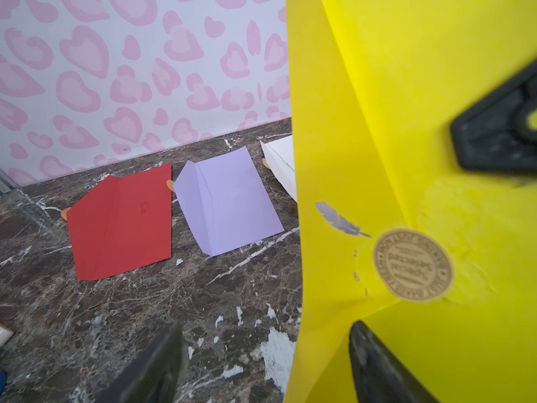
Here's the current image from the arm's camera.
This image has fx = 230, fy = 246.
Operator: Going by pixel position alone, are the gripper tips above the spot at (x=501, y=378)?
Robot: yes
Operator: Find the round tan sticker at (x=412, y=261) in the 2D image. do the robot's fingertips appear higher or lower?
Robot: lower
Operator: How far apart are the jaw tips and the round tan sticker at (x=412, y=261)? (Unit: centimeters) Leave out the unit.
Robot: 6.3
